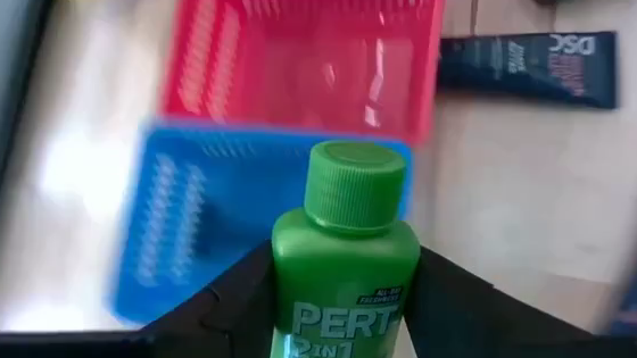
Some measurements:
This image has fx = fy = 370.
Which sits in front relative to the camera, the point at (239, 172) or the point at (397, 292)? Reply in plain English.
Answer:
I'd say the point at (397, 292).
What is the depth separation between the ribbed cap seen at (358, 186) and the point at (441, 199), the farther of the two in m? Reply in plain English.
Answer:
0.141 m farther.
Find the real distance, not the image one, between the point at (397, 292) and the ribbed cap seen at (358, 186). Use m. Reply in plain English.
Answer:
About 0.027 m apart.
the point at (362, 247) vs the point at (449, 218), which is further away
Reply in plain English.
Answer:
I think the point at (449, 218).
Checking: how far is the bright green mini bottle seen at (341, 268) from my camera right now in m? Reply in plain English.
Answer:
Its depth is about 0.081 m.
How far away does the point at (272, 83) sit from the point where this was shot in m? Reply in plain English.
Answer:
Approximately 0.263 m.
